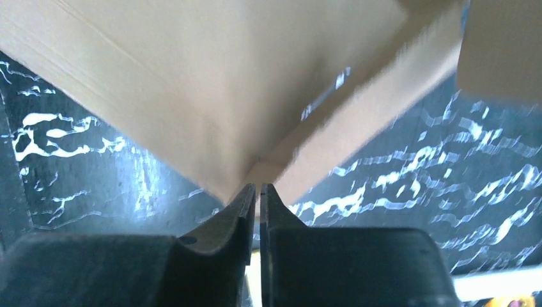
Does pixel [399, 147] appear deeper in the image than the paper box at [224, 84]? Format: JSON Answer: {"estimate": true}
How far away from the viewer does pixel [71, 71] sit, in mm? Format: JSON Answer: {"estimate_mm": 237}
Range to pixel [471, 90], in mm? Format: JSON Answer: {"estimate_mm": 160}
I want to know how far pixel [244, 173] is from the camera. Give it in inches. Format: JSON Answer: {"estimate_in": 11.1}
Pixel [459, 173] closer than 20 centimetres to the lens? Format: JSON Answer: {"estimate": false}
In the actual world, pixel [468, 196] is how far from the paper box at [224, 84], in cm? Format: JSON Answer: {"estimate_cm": 32.9}
